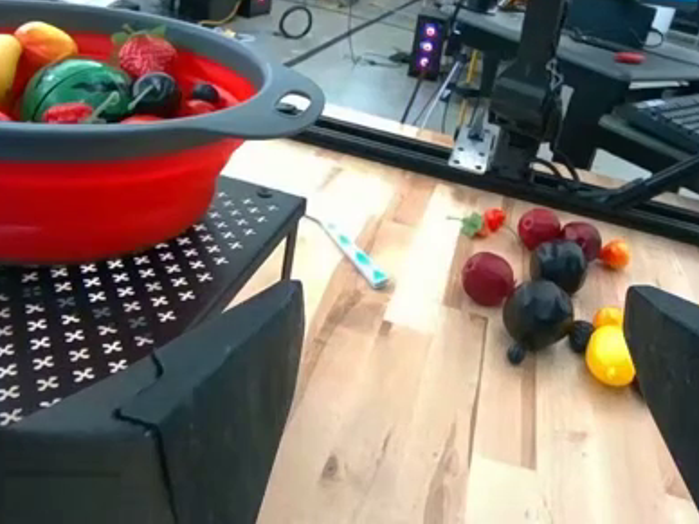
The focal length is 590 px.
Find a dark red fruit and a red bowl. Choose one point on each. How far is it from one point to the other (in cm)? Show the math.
Dark red fruit: at (487, 272), depth ≈ 53.3 cm
Red bowl: at (26, 193), depth ≈ 20.3 cm
Gap across the image ≈ 21.3 cm
Depth gap = 53.3 − 20.3 = 33.0 cm
Straight-line distance = √(gap across the image² + depth gap²) = √(21.3² + 33.0²) = 39.3 cm
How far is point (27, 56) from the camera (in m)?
0.294
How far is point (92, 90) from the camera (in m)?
0.285
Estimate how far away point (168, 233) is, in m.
0.262
